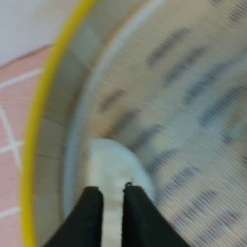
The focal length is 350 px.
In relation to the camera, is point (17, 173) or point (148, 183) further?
point (17, 173)

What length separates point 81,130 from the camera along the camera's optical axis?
7.51 inches

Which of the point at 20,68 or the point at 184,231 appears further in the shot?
the point at 20,68

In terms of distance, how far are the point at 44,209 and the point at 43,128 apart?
0.039 metres

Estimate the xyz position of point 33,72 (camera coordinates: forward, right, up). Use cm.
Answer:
(22.8, -5.9, 3.3)

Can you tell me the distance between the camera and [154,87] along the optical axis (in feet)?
0.608

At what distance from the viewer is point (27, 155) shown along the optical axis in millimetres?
161

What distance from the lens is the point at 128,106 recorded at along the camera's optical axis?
18.8cm

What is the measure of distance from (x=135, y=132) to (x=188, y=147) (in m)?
0.030

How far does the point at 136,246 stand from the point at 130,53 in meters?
0.124

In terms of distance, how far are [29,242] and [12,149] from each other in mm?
81

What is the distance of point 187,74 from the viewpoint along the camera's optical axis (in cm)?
17.9

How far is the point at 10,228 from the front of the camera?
8.50 inches

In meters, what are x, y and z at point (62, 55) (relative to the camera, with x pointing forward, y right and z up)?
(0.165, -0.028, 0.032)

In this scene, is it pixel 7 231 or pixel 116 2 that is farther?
pixel 7 231

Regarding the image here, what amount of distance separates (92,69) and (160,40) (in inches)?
1.54

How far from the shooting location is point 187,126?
6.95 inches

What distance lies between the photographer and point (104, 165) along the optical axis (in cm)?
17.9

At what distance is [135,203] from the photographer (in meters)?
0.101

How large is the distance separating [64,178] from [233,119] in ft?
0.299

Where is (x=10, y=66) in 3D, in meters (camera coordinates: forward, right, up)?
(0.231, -0.075, 0.038)
